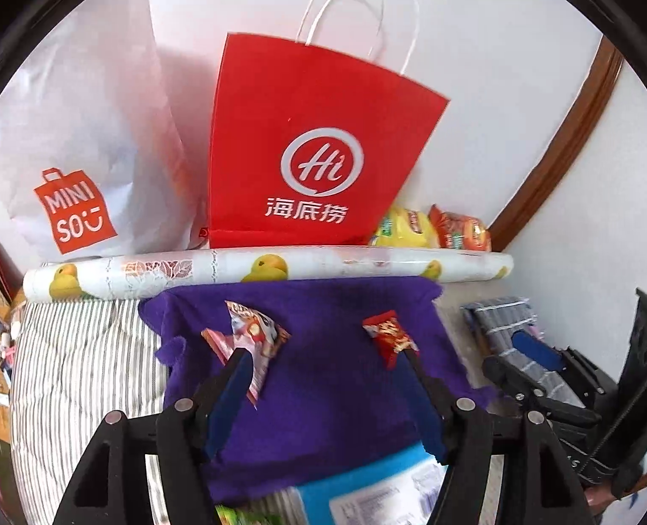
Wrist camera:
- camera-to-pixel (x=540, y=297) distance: 50 cm
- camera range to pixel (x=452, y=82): 30 cm
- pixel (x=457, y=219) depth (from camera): 50 cm
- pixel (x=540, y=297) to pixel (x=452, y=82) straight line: 56 cm
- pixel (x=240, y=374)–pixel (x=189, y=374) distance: 14 cm
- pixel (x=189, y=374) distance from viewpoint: 19 cm
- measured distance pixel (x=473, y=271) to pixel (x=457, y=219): 13 cm
